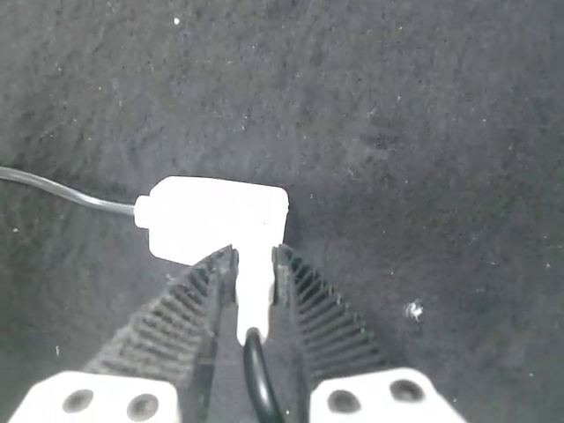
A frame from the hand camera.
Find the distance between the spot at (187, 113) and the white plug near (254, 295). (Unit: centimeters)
7.4
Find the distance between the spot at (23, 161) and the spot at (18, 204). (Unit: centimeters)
1.8
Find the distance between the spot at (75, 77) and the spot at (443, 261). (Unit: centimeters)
15.6
